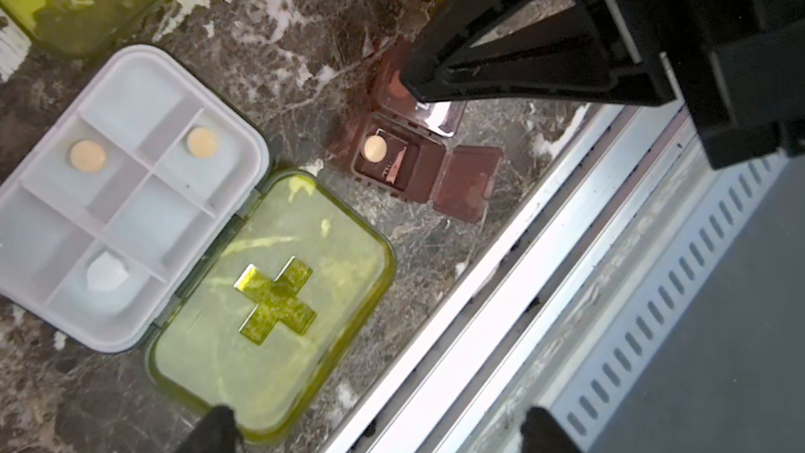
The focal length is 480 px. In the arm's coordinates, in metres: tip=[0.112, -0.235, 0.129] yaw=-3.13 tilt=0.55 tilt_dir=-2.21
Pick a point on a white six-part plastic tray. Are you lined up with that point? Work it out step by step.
White six-part plastic tray: pixel (112, 198)
Going straight down, the gripper lands at: (282, 274)
Error right in the picture ≈ -0.062 m
Error up in the picture ≈ 0.036 m
Picture right, in the arm's axes = (cos(yaw), sin(yaw)) = (cos(-3.13), sin(-3.13)) = (-1.000, -0.012)
Picture up, in the arm's axes = (-sin(yaw), cos(yaw)) = (0.012, -1.000)
Move = error right × picture right + error up × picture up = -0.062 × (-1.000, -0.012) + 0.036 × (0.012, -1.000) = (0.062, -0.035) m
New position = tip + move = (0.112, -0.235) + (0.062, -0.035) = (0.174, -0.270) m
Length of the move = √(0.062² + (-0.035)²) = 0.071 m
Lined up (within 0.02 m)? 0.071 ≥ 0.02, so no
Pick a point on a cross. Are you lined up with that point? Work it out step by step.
Cross: pixel (275, 305)
Going straight down, the gripper lands at: (282, 274)
Error right in the picture ≈ -0.003 m
Error up in the picture ≈ -0.012 m
Picture right, in the arm's axes = (cos(yaw), sin(yaw)) = (cos(-3.13), sin(-3.13)) = (-1.000, -0.012)
Picture up, in the arm's axes = (-sin(yaw), cos(yaw)) = (0.012, -1.000)
Move = error right × picture right + error up × picture up = -0.003 × (-1.000, -0.012) + (-0.012) × (0.012, -1.000) = (0.003, 0.012) m
New position = tip + move = (0.112, -0.235) + (0.003, 0.012) = (0.115, -0.223) m
Length of the move = √(0.003² + 0.012²) = 0.012 m
Lined up (within 0.02 m)? 0.012 < 0.02, so yes
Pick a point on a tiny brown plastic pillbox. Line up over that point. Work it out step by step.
Tiny brown plastic pillbox: pixel (397, 167)
Going straight down, the gripper lands at: (282, 274)
Error right in the picture ≈ 0.046 m
Error up in the picture ≈ 0.043 m
Picture right, in the arm's axes = (cos(yaw), sin(yaw)) = (cos(-3.13), sin(-3.13)) = (-1.000, -0.012)
Picture up, in the arm's axes = (-sin(yaw), cos(yaw)) = (0.012, -1.000)
Move = error right × picture right + error up × picture up = 0.046 × (-1.000, -0.012) + 0.043 × (0.012, -1.000) = (-0.045, -0.044) m
New position = tip + move = (0.112, -0.235) + (-0.045, -0.044) = (0.067, -0.279) m
Length of the move = √((-0.045)² + (-0.044)²) = 0.063 m
Already lined up (within 0.02 m)? 0.063 ≥ 0.02, so no
